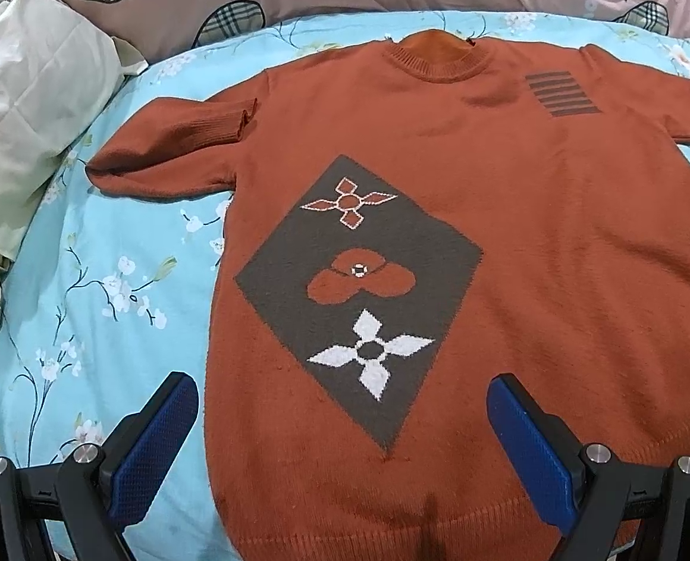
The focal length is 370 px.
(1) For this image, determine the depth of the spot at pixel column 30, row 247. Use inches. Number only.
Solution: 12.5
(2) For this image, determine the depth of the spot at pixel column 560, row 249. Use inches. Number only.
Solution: 9.1
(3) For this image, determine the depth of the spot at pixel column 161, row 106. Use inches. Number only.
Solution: 14.8
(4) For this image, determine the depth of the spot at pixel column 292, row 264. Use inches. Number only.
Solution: 10.1
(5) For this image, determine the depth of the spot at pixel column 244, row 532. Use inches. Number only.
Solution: 6.3
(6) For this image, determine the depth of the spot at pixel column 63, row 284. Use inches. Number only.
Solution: 10.8
